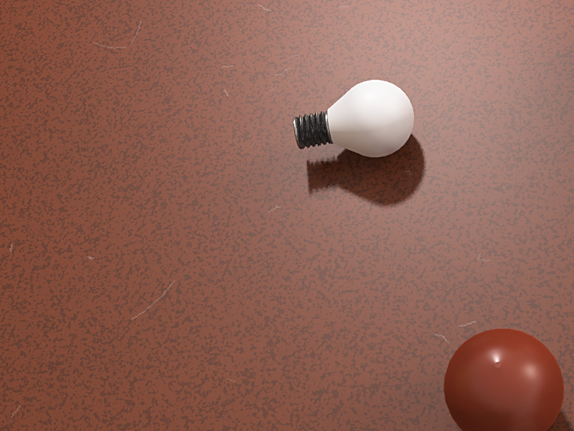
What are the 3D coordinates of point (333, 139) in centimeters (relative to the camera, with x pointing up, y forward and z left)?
(3.0, 49.0, -1.8)

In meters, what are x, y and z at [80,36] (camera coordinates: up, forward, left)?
(0.082, 0.572, 0.095)

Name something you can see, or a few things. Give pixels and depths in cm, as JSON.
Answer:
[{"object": "bulb", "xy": [361, 121], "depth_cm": 47.9}]

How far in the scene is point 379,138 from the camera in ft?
1.57

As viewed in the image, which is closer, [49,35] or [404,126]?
[404,126]

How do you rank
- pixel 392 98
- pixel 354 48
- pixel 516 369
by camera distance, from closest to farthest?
pixel 516 369 → pixel 392 98 → pixel 354 48

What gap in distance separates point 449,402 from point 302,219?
0.11m

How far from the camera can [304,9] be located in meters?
0.55

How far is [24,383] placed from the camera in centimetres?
48.8

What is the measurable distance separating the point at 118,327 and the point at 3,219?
0.08 metres

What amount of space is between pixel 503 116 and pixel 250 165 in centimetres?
10.5

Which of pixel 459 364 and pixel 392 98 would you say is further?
pixel 392 98

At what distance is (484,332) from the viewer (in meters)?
0.42

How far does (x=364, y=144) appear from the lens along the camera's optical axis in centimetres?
48.2

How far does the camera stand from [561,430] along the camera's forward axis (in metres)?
0.43

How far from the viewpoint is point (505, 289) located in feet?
1.51

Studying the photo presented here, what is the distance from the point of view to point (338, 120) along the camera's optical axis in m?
0.48
